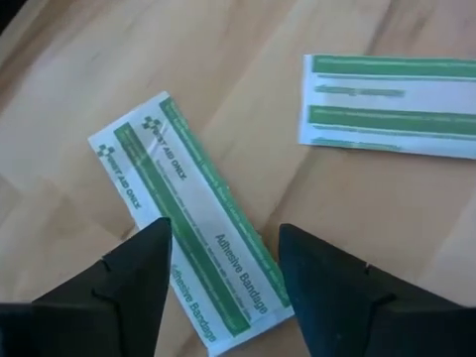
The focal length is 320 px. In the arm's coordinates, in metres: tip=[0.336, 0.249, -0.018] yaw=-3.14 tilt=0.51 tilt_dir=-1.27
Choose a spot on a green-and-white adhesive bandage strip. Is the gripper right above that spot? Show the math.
Green-and-white adhesive bandage strip: at (185, 214)
Where the gripper would land: (223, 237)
Offset right in the image ≈ -0.013 m
Offset up in the image ≈ 0.008 m
Image right, in the arm's axes = (cos(yaw), sin(yaw)) = (cos(-3.14), sin(-3.14)) = (-1.000, -0.002)
Image up, in the arm's axes = (-sin(yaw), cos(yaw)) = (0.002, -1.000)
Move = offset right × image right + offset up × image up = -0.013 × (-1.000, -0.002) + 0.008 × (0.002, -1.000) = (0.013, -0.008) m
Target = tip + move = (0.336, 0.249) + (0.013, -0.008) = (0.349, 0.241) m
Length of the move = √(0.013² + (-0.008)²) = 0.015 m
Lined up (within 0.02 m)? 0.015 < 0.02, so yes
